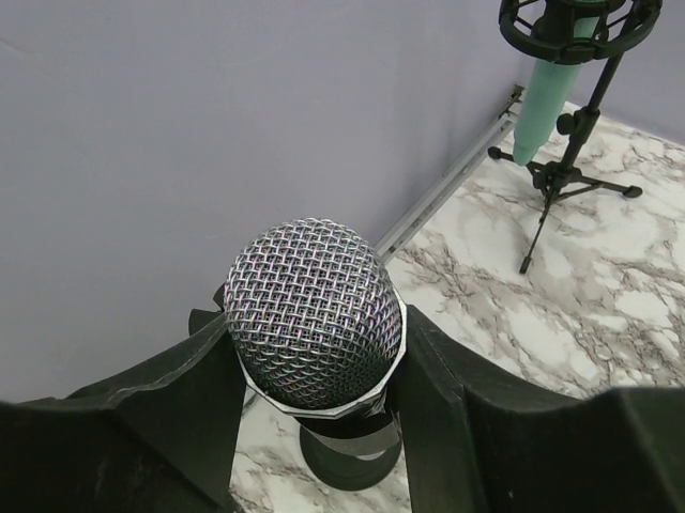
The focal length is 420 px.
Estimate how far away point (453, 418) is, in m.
0.075
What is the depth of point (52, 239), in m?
0.242
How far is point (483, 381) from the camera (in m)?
0.079
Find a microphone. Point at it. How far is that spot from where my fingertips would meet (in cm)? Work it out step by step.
Where the fingertips would meet: pixel (327, 314), depth ≈ 14.9 cm
Microphone: pixel (315, 310), depth ≈ 10.8 cm
Ahead = object depth - fingertip depth = 10.8 - 14.9 = -4.1 cm
Right of the fingertips ≈ -0.1 cm
Down from the fingertips ≈ -0.6 cm
Straight-line distance = √(ahead² + right² + down²) = √((-4.1)² + (-0.1)² + (-0.6)²) = 4.1 cm
